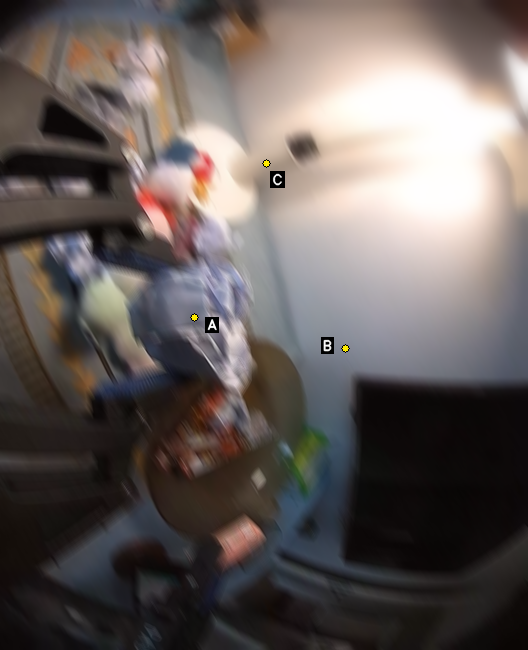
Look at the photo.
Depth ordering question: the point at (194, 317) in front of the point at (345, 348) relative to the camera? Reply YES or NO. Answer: YES
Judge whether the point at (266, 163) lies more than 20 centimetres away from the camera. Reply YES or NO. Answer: YES
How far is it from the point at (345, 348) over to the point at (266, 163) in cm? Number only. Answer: 31.8
